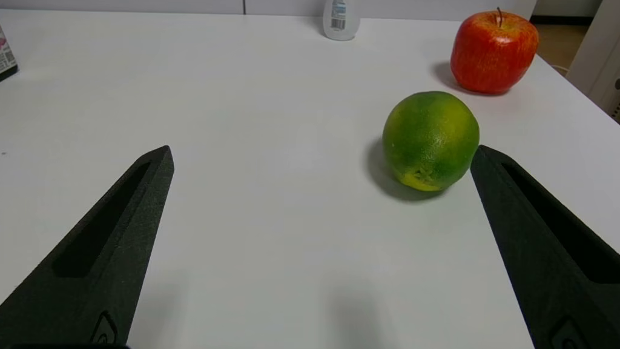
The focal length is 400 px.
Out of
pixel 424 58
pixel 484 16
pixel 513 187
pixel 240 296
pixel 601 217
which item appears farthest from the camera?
pixel 424 58

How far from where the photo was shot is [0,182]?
0.29 metres

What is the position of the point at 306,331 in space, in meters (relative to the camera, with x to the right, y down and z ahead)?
(-0.002, 0.085, 0.213)

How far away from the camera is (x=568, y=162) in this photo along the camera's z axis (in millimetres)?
349

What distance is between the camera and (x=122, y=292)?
0.288 ft

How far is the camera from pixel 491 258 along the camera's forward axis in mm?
258

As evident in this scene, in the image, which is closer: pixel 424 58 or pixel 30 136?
pixel 30 136

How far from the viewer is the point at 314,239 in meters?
0.26

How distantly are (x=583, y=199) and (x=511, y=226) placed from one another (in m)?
0.25

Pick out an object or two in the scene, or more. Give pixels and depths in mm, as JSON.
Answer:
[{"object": "green fruit", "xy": [431, 139], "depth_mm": 271}]

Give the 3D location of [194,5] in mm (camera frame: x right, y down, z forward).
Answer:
(-179, -259, 596)

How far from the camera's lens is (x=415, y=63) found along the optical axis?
49.2 centimetres

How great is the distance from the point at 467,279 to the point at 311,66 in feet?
1.03

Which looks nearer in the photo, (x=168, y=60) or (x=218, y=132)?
(x=218, y=132)

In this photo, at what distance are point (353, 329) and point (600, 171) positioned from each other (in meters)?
0.27

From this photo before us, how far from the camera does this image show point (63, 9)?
1.945 feet

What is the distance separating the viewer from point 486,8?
60.7cm

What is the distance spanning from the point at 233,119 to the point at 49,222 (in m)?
0.18
